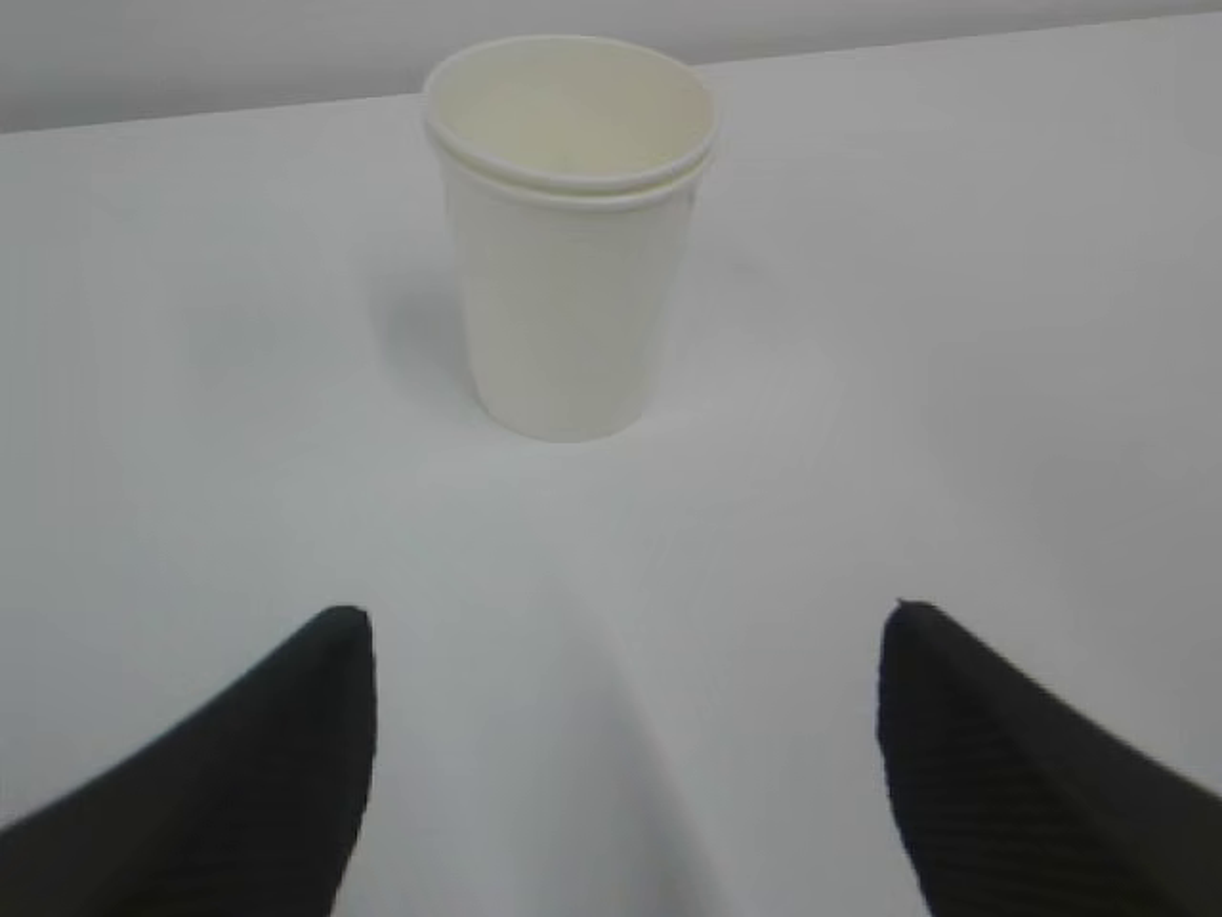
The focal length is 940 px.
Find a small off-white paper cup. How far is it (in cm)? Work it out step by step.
Location: (571, 239)
Endpoints: (456, 256), (691, 212)
Span in pixels = sqrt((691 - 456)**2 + (256 - 212)**2) = 239 px
Real span ~ 5.7 cm
Depth = focal length * real span / span in pixels = 940 * 5.7 / 239 = 22.4 cm
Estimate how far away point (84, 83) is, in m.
0.385
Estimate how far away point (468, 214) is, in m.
0.212
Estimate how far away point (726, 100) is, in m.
0.421
